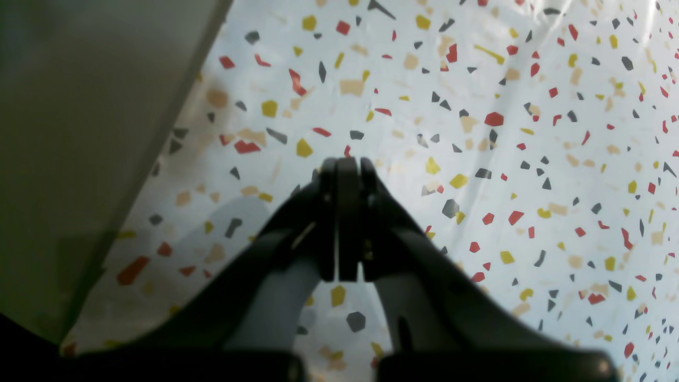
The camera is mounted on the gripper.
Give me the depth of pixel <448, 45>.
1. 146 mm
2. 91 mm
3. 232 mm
3.
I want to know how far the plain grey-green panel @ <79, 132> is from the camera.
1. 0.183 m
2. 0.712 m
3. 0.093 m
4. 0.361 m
1.
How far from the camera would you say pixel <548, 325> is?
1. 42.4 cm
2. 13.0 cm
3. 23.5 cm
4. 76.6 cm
3.
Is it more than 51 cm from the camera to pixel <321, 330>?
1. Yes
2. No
2.
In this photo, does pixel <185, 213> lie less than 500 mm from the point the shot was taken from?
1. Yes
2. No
1.
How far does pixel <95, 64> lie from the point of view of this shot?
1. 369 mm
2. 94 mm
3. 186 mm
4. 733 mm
3.
